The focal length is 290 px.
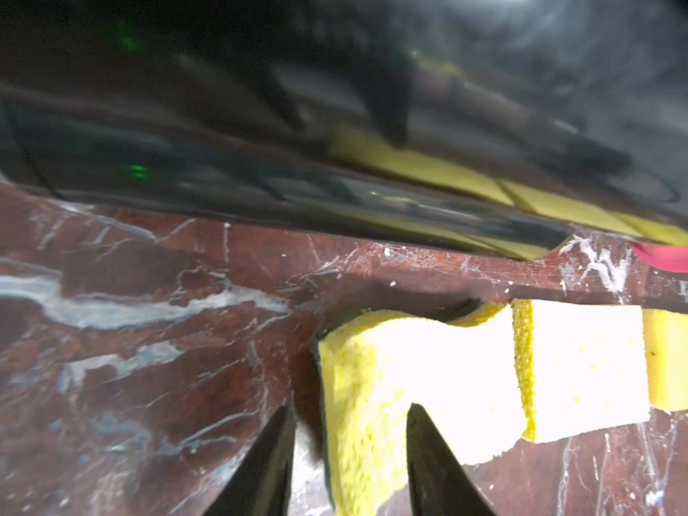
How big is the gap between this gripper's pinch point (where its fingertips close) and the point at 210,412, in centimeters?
6.0

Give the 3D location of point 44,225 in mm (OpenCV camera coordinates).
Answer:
(-105, -11, 103)

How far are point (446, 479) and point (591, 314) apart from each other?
0.630ft

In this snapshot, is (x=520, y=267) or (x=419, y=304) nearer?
(x=419, y=304)

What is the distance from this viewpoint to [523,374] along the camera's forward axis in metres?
0.172

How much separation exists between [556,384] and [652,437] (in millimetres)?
152

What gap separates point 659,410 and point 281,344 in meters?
0.325

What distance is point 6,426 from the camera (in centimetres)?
9.6

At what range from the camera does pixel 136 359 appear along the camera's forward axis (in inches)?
4.33

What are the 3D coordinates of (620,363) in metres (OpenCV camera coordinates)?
(0.192, 0.069, 0.197)

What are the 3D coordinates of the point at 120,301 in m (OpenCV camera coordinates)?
(-0.084, 0.015, 0.110)

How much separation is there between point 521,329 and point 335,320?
11.9 centimetres

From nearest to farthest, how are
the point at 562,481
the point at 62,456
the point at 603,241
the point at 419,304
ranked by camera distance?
the point at 62,456
the point at 419,304
the point at 562,481
the point at 603,241

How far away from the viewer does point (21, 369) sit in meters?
0.098

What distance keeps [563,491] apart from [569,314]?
11.1cm

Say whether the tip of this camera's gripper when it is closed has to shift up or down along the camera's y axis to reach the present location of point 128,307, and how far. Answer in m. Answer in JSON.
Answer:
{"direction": "up", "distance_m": 0.033}

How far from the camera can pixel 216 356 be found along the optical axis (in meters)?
0.120

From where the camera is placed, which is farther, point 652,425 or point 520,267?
point 652,425

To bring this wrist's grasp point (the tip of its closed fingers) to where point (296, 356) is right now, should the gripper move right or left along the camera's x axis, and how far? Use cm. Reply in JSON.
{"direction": "left", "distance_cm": 2.3}

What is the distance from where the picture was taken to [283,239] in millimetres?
134

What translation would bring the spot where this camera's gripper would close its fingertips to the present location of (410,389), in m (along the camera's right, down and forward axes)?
(0.026, 0.001, 0.024)

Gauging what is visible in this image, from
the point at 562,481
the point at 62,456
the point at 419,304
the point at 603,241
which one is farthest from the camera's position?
the point at 603,241

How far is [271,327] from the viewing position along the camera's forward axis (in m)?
0.129

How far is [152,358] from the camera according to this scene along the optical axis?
112 millimetres

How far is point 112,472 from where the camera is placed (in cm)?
10.5

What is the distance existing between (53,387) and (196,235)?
0.066 m

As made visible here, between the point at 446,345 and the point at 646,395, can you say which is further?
the point at 646,395
